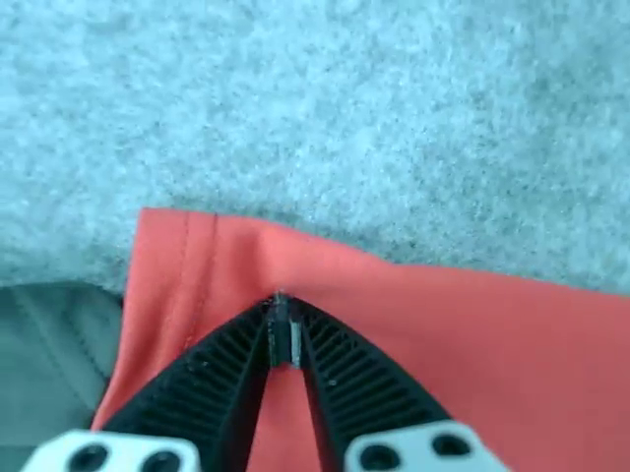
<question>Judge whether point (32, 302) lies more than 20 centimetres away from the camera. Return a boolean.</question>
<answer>false</answer>
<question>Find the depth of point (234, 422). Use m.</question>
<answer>0.088 metres</answer>
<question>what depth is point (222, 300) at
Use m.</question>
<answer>0.119 metres</answer>
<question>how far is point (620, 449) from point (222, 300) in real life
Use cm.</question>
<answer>12.3 centimetres</answer>
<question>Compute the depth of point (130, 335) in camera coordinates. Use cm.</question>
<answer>11.2 centimetres</answer>
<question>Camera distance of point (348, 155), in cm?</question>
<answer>12.0 centimetres</answer>
